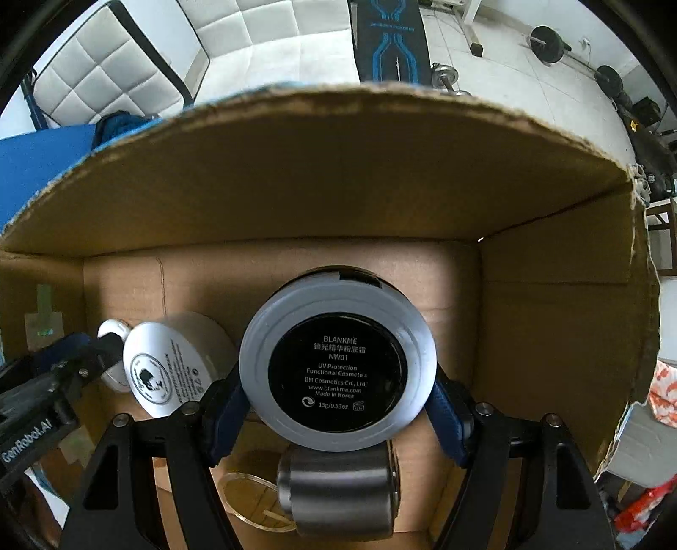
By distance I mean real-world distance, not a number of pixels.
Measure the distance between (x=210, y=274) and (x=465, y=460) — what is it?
15.3cm

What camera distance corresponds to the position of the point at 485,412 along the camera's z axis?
6.6 cm

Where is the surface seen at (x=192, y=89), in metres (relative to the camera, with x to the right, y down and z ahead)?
(-0.374, -0.511, 0.452)

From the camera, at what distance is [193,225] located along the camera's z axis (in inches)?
3.76

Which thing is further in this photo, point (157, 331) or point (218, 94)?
point (218, 94)

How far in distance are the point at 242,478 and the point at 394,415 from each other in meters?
0.118

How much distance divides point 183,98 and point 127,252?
0.593 m

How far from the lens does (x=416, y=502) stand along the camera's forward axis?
5.50 inches

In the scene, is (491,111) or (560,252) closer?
(491,111)

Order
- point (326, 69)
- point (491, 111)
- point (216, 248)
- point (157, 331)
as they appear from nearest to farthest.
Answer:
point (491, 111), point (157, 331), point (216, 248), point (326, 69)

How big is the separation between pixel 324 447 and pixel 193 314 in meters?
0.104

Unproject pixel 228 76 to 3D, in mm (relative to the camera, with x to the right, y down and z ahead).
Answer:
(-265, -516, 443)

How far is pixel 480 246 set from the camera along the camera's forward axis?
0.128m

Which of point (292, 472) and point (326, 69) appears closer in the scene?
point (292, 472)

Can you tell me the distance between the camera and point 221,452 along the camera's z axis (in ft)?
0.204

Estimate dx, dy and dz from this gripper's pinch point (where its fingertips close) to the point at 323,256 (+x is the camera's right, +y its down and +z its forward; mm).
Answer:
(-8, -52, 7)

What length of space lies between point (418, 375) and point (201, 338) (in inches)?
4.01

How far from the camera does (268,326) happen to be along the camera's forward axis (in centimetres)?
7.8

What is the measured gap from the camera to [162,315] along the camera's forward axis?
0.146m

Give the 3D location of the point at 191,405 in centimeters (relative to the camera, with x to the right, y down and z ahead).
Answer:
(-4.8, 3.9, 7.0)

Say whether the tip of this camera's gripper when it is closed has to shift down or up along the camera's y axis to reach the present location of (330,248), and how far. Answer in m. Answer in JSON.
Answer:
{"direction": "up", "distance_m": 0.056}

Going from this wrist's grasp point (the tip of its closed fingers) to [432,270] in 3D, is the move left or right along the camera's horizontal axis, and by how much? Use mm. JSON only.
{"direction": "right", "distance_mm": 50}

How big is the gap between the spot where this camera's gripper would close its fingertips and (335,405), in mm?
48

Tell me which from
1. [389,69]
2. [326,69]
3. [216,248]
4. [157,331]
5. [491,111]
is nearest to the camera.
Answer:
[491,111]

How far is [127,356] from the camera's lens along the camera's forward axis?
4.28 inches

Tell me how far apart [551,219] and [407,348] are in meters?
0.072

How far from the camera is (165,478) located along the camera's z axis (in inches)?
6.10
